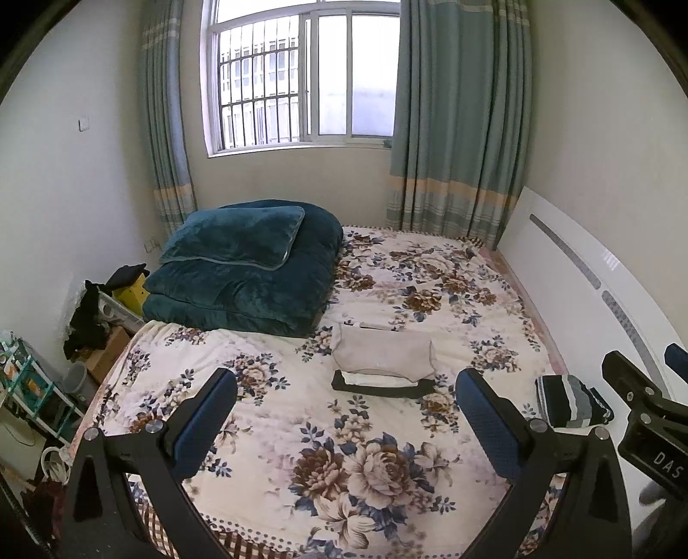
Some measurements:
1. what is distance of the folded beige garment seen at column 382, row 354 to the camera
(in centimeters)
About 77.3 cm
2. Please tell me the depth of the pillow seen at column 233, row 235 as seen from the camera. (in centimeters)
About 104.4 cm
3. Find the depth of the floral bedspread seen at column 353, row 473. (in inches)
About 21.2 in
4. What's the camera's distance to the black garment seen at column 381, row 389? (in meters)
About 0.725 m
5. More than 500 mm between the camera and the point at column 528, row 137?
Yes
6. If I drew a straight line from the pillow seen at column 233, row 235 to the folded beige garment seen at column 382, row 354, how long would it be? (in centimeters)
About 77.7 cm
